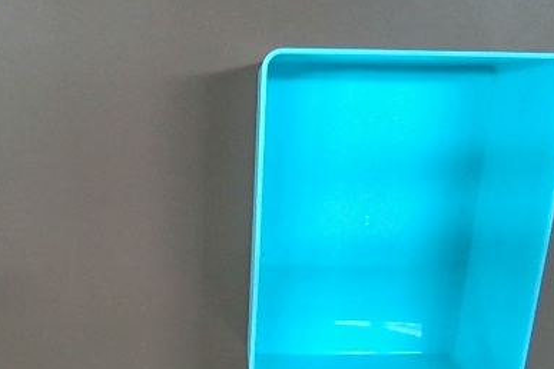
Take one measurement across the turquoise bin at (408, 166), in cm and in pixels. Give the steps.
True size: about 25.0 cm
Opposite edges: (254, 232), (547, 243)
Size in the image = sqrt((547 - 254)^2 + (243 - 232)^2) = 293 px
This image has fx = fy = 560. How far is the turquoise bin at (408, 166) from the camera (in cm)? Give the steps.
Depth = focal length * true size / size in the image = 560 * 25.0 / 293 = 47.8 cm
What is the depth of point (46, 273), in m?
0.55
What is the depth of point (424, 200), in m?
0.54
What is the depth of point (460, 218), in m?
0.54
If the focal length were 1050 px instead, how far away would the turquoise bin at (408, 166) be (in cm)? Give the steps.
Depth = focal length * true size / size in the image = 1050 * 25.0 / 293 = 89.6 cm
